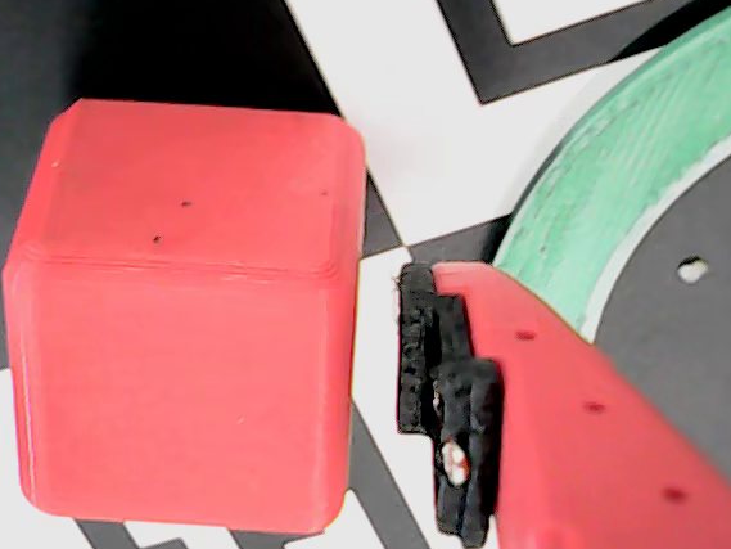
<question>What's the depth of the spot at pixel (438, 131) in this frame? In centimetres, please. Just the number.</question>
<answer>7.6</answer>
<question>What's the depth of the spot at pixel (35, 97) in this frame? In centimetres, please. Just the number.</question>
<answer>7.5</answer>
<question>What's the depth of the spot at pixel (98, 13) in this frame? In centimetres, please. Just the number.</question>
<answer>7.1</answer>
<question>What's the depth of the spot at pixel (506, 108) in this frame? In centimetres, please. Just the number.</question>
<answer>7.5</answer>
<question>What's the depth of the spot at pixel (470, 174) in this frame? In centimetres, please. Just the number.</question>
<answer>7.8</answer>
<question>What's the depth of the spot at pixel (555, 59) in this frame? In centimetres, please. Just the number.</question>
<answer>7.3</answer>
